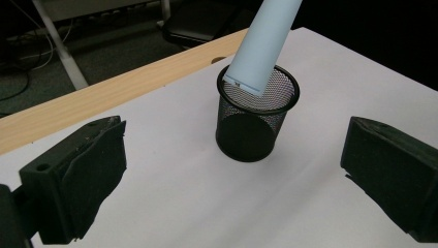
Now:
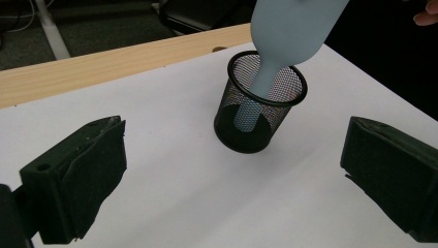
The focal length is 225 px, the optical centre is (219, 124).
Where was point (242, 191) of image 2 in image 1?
[248, 201]
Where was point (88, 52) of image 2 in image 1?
[103, 77]
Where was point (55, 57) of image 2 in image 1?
[74, 86]
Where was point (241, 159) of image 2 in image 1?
[245, 168]
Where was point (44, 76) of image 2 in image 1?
[57, 111]
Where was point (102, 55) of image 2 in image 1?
[107, 83]
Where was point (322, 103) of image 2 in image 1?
[327, 100]
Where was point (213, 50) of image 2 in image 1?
[212, 61]
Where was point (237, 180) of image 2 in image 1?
[242, 190]
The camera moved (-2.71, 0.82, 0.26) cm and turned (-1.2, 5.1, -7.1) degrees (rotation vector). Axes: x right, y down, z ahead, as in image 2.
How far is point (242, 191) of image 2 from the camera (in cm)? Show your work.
Match in image 1: (248, 201)
Lens distortion: small
Corrected for the turn = (248, 201) rotated by (1.2, -5.1, 7.1) degrees = (218, 197)
Disparity in x = 218 - 242 = -24 px
Pixels from centre = 218 - 219 = -1 px
Depth = (focal length × move right - pixels from centre × move ahead) / disparity = (225 × (-2.71) - (-1) × 0.26) / (-24) = (-609.75 - (-0.26)) / (-24) = -609.49 / (-24) = 25.4 cm
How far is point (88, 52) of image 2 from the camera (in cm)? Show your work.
Match in image 1: (103, 77)
Lens distortion: small
Corrected for the turn = (103, 77) rotated by (1.2, -5.1, 7.1) degrees = (83, 53)
Disparity in x = 83 - 88 = -5 px, too small to triangulate
Estimated depth ≈ 129.2 cm
